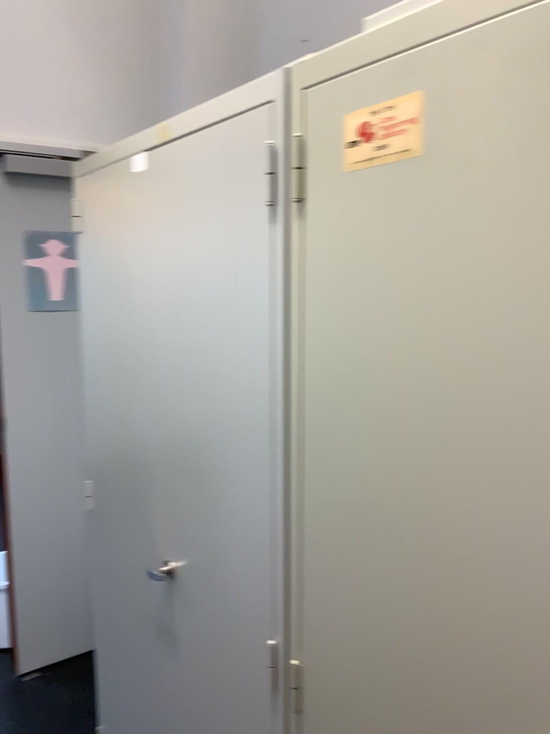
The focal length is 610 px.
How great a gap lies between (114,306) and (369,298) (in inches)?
35.2

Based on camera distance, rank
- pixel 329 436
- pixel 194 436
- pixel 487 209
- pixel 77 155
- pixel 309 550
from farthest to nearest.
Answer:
pixel 77 155 > pixel 194 436 > pixel 309 550 > pixel 329 436 > pixel 487 209

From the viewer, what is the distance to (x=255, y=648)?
111 centimetres

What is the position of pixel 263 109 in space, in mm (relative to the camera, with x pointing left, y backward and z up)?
(16, -925, 377)

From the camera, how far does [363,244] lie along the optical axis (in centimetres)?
77

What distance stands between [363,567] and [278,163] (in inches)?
22.5

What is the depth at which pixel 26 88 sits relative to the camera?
221 cm

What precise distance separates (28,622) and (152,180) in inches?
76.4

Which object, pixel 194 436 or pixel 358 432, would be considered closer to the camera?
pixel 358 432

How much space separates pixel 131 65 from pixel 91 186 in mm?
978

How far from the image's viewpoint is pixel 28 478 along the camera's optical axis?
2.37 meters

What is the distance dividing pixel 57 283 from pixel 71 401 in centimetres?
44

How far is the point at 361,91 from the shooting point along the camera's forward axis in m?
0.76

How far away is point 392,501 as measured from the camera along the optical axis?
750mm

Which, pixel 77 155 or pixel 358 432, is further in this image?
pixel 77 155

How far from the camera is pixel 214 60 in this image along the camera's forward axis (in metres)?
2.26

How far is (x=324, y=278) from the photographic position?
84 cm

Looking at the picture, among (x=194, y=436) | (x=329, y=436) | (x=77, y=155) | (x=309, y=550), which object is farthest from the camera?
(x=77, y=155)

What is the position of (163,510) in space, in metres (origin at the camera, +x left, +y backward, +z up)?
(0.24, -1.33, -0.33)

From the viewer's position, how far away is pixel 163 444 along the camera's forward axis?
4.28ft

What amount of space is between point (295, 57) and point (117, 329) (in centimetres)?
108

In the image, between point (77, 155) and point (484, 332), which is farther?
point (77, 155)

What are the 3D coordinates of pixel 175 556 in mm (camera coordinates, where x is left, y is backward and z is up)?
(207, -1283, -413)
